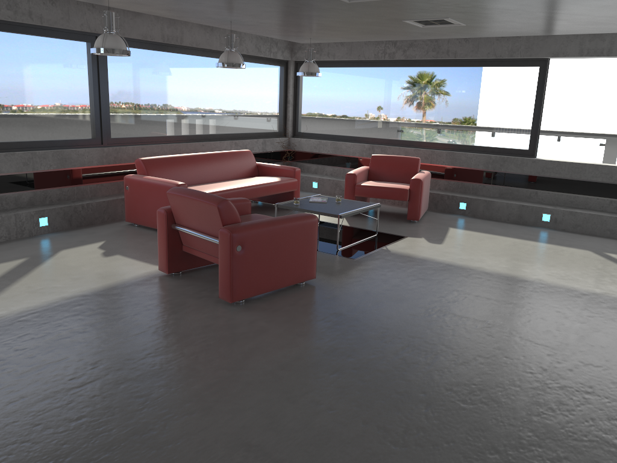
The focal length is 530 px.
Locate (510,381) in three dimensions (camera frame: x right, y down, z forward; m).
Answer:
(1.29, 0.96, 3.42)

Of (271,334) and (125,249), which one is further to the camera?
(125,249)

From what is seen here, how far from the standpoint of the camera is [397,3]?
5141 millimetres

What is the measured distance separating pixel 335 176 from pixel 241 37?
9.96 feet

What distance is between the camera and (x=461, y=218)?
27.5 ft

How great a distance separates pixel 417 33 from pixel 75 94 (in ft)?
15.2

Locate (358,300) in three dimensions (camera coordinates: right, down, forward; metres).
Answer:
(0.44, 0.61, 4.72)

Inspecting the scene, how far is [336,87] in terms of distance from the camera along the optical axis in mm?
10217

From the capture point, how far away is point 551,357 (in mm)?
3771

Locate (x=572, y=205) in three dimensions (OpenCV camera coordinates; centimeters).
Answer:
(399, -40, 806)

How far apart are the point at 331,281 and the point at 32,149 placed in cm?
420

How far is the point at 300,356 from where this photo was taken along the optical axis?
3.64m

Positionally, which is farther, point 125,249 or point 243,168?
point 243,168

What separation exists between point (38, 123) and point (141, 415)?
512 centimetres

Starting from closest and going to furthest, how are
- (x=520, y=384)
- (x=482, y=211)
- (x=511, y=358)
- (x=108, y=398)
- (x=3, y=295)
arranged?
(x=108, y=398)
(x=520, y=384)
(x=511, y=358)
(x=3, y=295)
(x=482, y=211)

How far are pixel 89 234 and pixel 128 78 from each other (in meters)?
2.50

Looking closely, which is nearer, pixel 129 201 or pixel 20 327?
pixel 20 327

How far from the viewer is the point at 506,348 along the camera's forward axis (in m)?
3.89

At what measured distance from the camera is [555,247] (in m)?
6.83

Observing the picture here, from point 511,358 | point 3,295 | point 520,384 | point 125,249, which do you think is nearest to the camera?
point 520,384

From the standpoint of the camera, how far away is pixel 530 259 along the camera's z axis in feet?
20.5

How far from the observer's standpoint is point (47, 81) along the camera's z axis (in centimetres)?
672

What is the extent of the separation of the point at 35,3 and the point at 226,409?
567 cm
